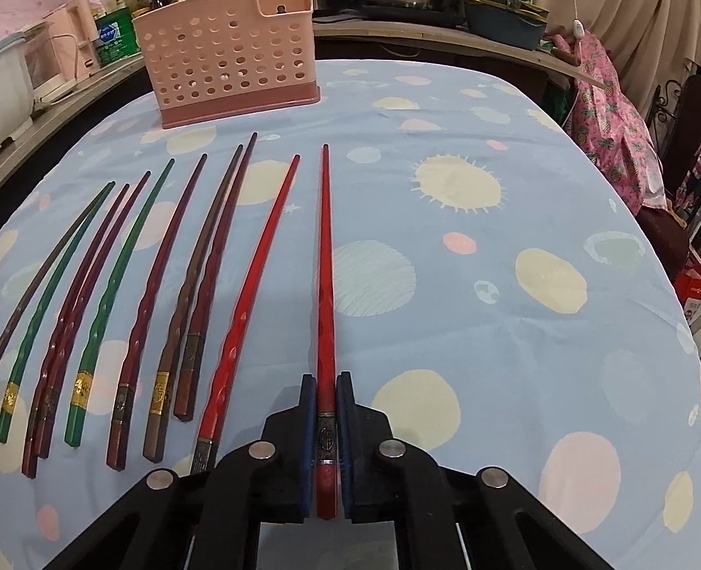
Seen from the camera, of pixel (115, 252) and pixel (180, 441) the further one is pixel (115, 252).
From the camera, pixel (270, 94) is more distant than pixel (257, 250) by 12.7 cm.
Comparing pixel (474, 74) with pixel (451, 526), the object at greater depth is pixel (474, 74).
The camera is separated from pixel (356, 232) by 18.2 cm.
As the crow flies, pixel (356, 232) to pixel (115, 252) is 16.0 cm.
